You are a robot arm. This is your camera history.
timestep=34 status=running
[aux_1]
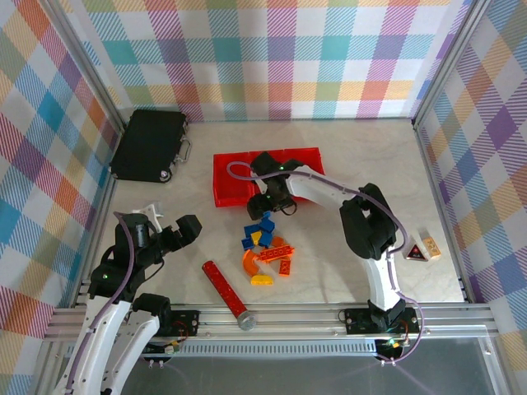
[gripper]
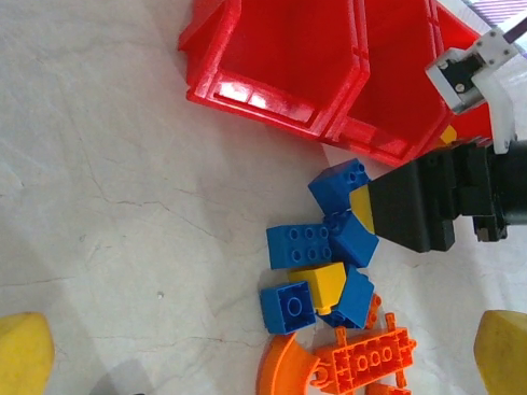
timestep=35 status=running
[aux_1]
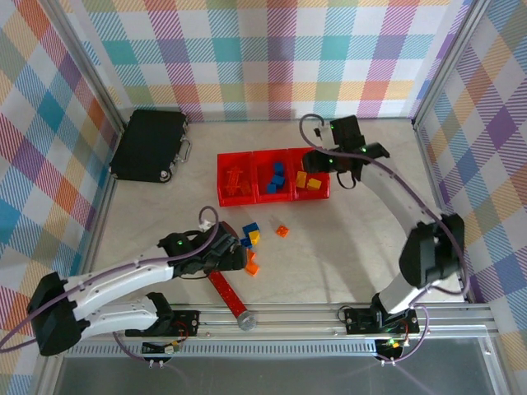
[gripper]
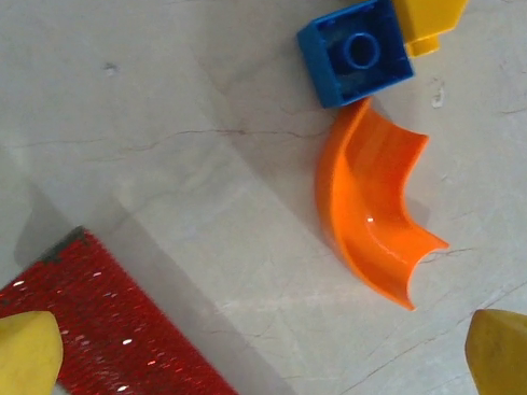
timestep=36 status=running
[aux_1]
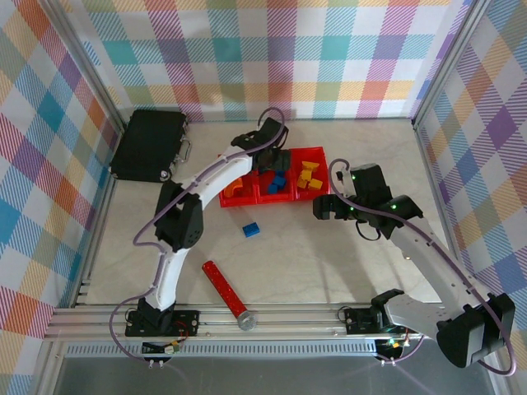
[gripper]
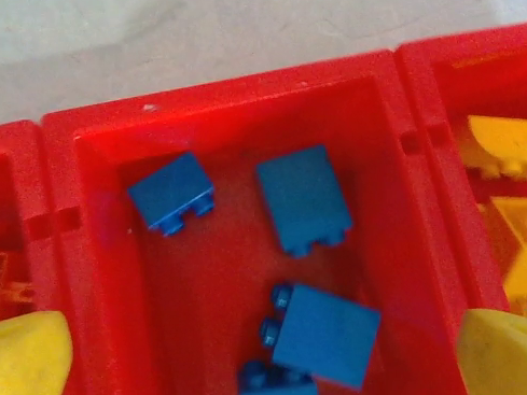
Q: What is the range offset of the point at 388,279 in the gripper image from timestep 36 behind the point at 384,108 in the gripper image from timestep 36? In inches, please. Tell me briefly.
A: Close to 1.3 inches.
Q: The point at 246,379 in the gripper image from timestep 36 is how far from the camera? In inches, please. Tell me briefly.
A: Its depth is about 6.9 inches.
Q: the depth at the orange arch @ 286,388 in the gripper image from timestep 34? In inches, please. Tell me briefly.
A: 11.8 inches from the camera.
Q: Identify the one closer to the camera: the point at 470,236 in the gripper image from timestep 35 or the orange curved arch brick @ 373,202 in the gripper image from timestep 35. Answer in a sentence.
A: The orange curved arch brick @ 373,202 in the gripper image from timestep 35 is nearer the lens.
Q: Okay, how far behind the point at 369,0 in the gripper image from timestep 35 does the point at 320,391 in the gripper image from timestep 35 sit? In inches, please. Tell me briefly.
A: Something like 1.7 inches.
